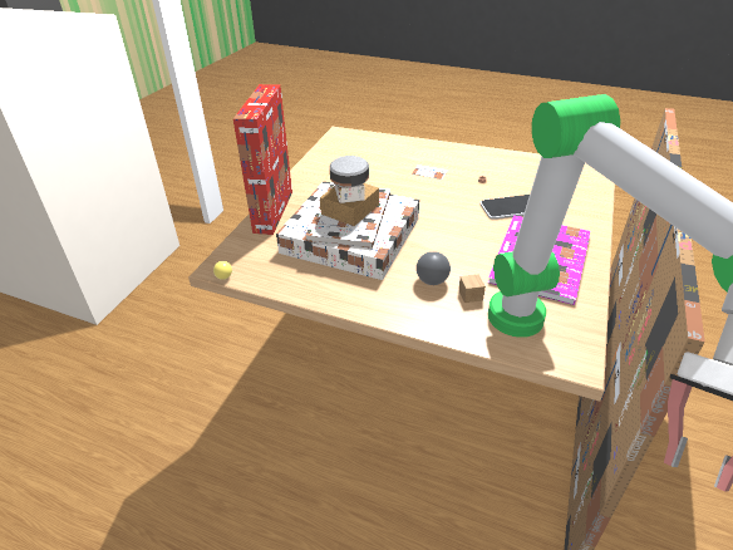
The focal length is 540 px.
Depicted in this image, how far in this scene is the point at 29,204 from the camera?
5.594ft

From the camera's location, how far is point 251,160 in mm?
1147

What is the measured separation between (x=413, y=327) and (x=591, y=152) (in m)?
0.46

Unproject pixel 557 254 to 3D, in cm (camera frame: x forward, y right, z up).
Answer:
(118.4, 40.2, 4.7)

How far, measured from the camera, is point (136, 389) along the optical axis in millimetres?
1813

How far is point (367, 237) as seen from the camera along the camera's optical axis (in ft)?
3.75

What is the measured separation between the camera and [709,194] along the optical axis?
0.68 meters

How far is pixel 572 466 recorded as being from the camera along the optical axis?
5.264 ft

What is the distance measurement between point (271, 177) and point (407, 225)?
1.081 feet

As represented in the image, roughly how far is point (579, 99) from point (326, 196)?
58.2 cm

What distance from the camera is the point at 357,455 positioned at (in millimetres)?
1640

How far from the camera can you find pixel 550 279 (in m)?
0.95

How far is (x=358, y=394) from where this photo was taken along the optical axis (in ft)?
5.92

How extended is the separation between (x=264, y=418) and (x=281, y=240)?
0.78 meters

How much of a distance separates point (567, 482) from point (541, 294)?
750 millimetres

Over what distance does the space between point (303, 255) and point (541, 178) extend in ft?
1.83

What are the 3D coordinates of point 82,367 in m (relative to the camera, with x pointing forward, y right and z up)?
(1.887, -1.029, -0.333)

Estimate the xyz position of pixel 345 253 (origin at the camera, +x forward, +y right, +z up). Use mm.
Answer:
(1138, -46, 48)
